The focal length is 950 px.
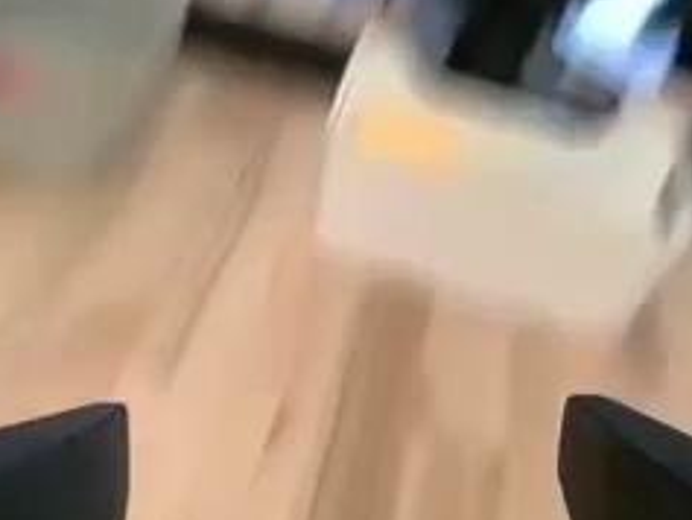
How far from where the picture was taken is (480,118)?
61.0 centimetres

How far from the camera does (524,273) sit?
51.4cm

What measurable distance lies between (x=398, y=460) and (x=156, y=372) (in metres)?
0.12

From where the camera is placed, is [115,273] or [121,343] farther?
[115,273]

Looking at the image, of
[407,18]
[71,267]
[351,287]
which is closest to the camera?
[71,267]

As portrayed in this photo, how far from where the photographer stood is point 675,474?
0.278 feet

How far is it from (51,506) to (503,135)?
1.826 feet

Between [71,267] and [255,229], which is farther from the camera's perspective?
[255,229]

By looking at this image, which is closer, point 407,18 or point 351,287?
point 351,287

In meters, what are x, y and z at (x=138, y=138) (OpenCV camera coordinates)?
(-0.133, -0.077, 0.594)

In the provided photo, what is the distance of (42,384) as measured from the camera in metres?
0.41

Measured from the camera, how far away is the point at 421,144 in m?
0.62

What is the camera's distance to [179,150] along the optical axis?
593mm

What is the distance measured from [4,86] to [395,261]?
9.13 inches

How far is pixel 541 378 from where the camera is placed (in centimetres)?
50.5

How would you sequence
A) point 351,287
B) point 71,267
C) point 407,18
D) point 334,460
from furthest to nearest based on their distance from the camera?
point 407,18 > point 351,287 > point 71,267 > point 334,460

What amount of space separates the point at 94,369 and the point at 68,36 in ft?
1.07

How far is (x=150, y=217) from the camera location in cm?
53.1

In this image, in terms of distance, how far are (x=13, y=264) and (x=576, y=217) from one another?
28.7 cm

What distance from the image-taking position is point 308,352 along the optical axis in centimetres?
47.7

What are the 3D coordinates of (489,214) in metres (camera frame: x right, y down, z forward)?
(0.072, -0.023, 0.493)

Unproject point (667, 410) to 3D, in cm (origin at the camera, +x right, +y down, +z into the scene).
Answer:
(16.6, 7.9, 50.9)
